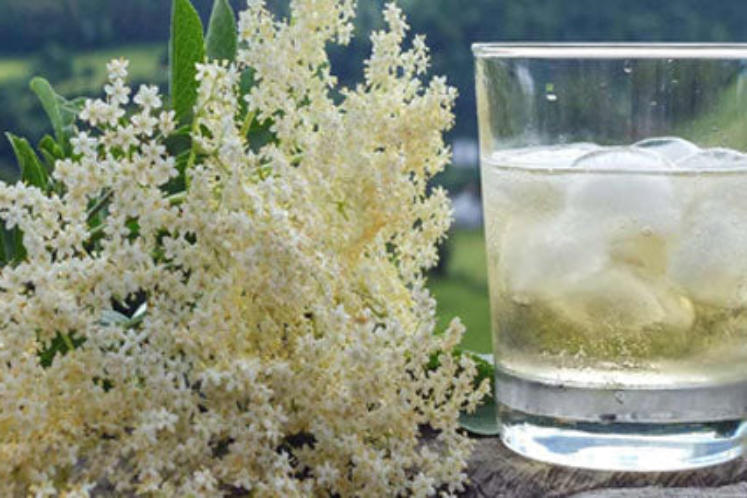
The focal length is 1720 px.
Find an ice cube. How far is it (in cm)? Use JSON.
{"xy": [621, 302], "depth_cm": 48.0}
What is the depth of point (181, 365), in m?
0.435
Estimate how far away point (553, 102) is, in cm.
48.7
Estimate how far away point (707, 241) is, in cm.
48.3
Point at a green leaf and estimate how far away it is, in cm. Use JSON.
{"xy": [221, 28], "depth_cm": 50.6}
